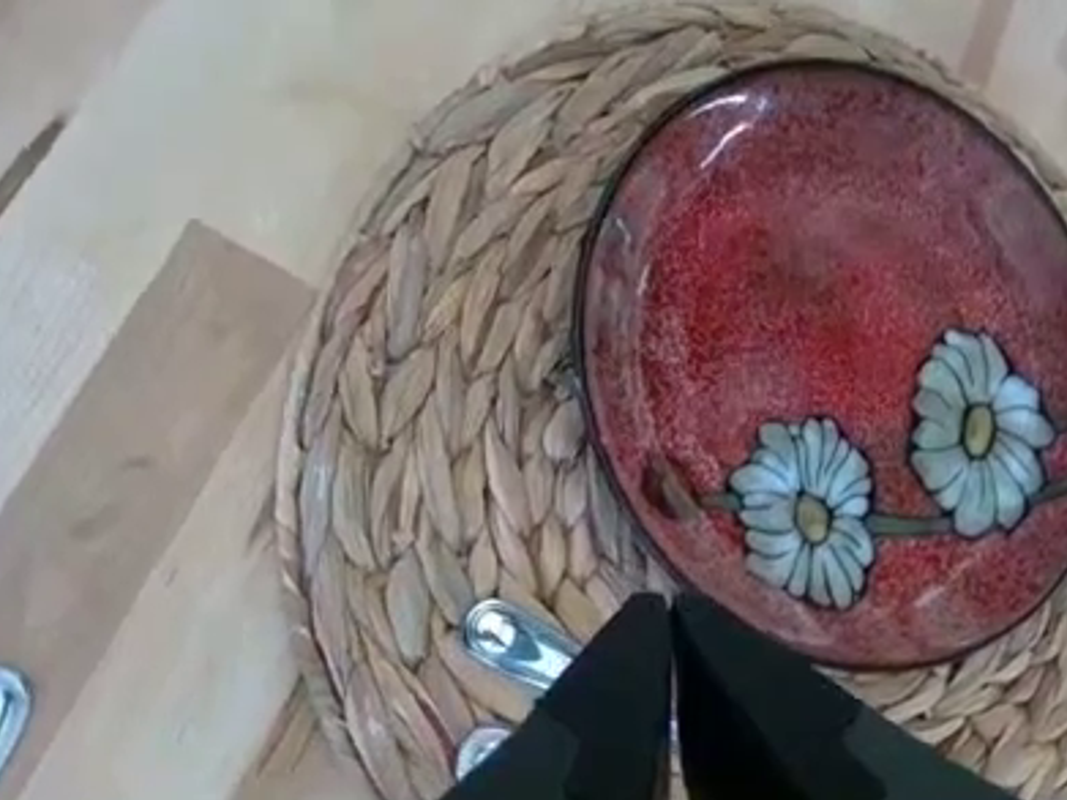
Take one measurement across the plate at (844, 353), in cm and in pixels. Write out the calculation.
True span: about 21.1 cm
Opposite edges: (706, 91), (981, 640)
Span in pixels = sqrt((981 - 706)^2 + (640 - 91)^2) = 614 px
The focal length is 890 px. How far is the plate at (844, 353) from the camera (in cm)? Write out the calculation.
Depth = focal length * true span / span in pixels = 890 * 21.1 / 614 = 30.6 cm
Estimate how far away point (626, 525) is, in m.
0.293
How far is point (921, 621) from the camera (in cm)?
30.3
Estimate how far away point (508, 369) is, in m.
0.288
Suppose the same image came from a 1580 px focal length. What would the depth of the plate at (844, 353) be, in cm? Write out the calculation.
Depth = focal length * true span / span in pixels = 1580 * 21.1 / 614 = 54.3 cm
